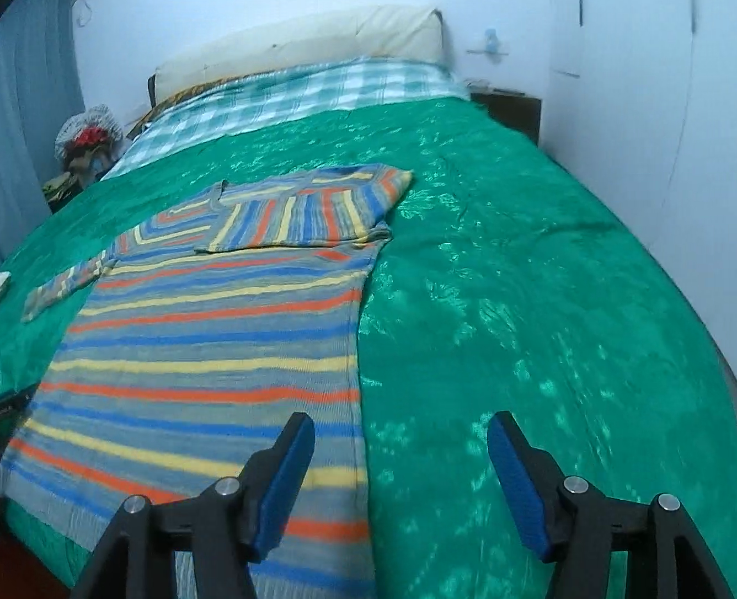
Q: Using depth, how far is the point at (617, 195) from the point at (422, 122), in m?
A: 1.01 m
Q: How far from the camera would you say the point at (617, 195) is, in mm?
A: 1111 mm
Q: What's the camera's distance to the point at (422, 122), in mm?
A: 718 mm
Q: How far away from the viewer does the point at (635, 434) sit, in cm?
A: 12 cm
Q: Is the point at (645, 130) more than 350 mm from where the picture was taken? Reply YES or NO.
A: YES
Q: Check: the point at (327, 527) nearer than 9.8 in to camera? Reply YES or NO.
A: YES
